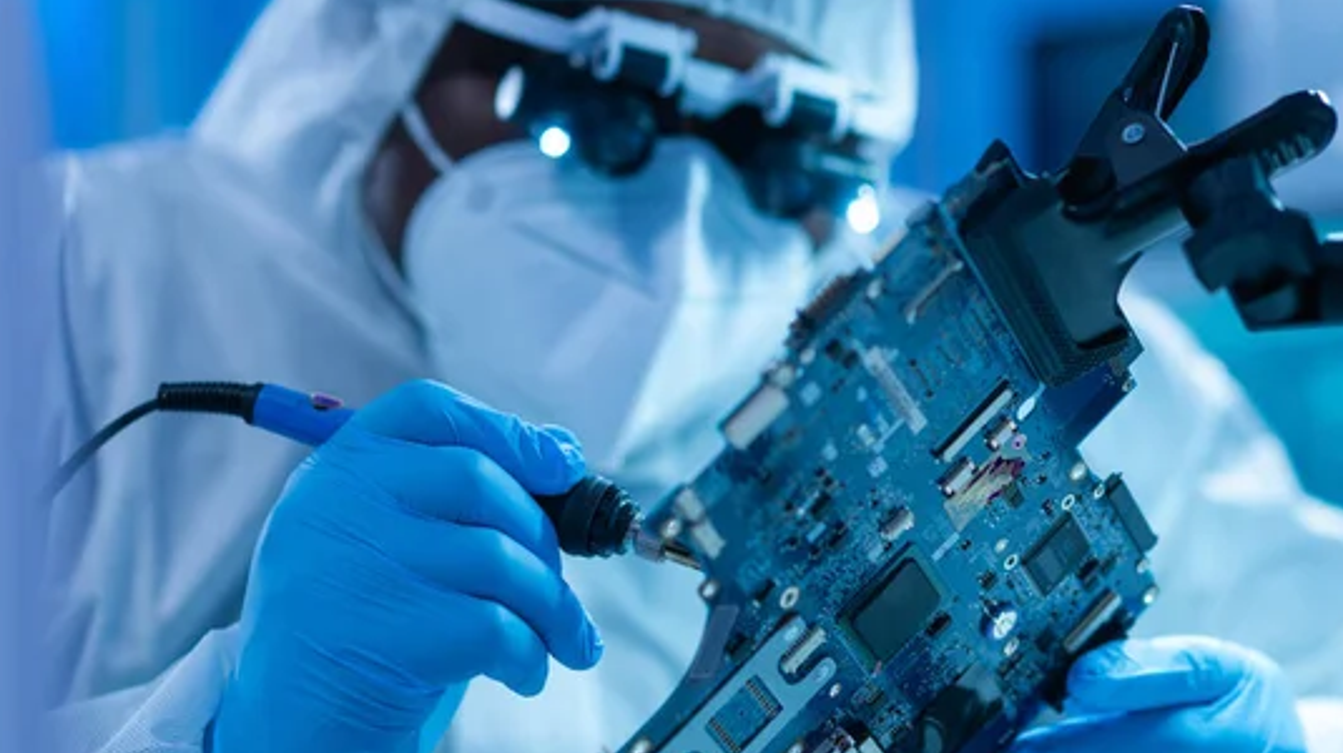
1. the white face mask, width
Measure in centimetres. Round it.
15
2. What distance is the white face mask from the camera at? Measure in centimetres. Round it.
87
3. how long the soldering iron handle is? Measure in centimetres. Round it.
12
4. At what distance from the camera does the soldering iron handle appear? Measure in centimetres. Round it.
66
